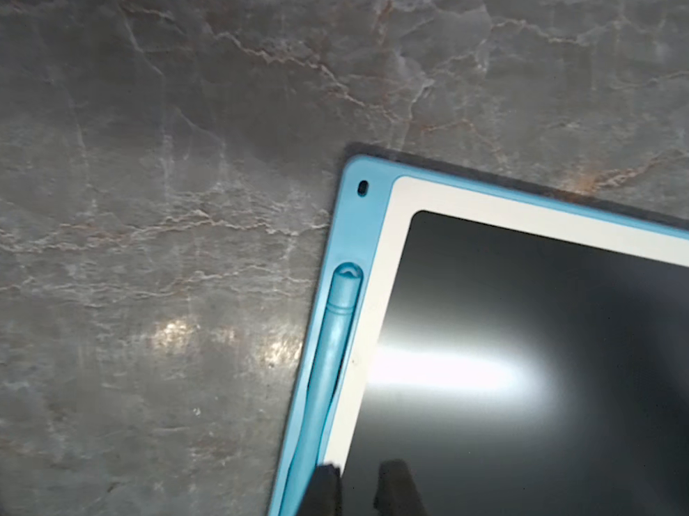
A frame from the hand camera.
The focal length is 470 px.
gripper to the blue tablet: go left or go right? Right
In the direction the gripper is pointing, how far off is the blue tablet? 73 mm
